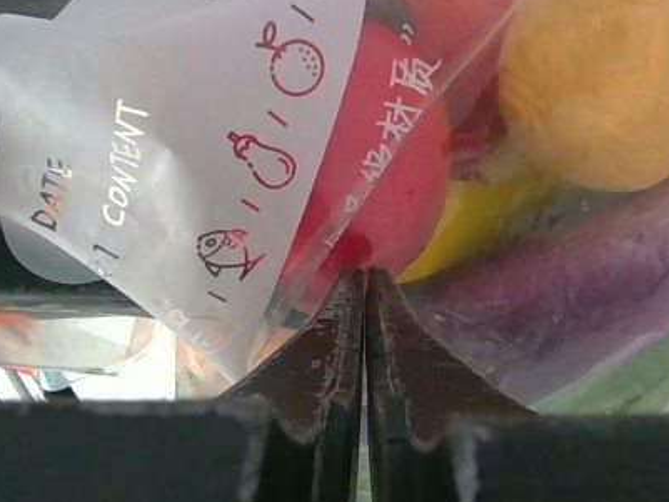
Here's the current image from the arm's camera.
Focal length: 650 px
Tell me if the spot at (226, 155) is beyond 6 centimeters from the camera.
Yes.

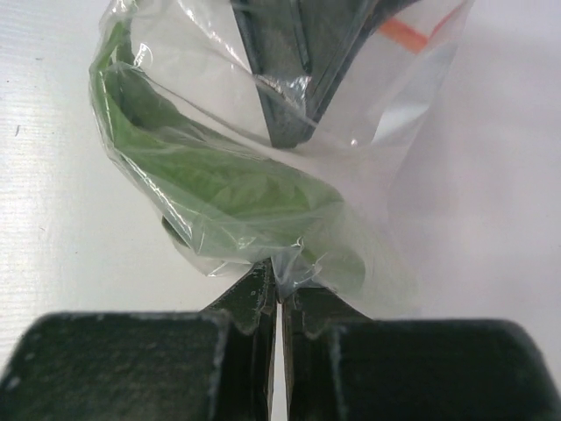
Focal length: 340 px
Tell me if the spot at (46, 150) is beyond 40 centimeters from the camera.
No.

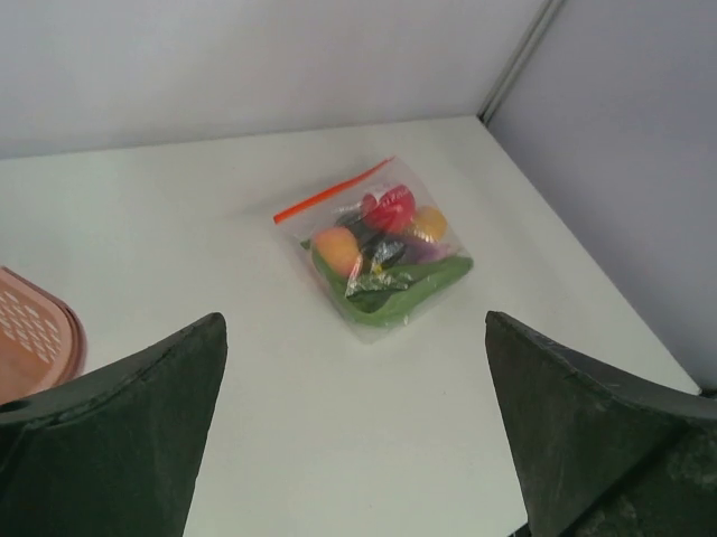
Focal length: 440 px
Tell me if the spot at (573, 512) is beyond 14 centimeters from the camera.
No.

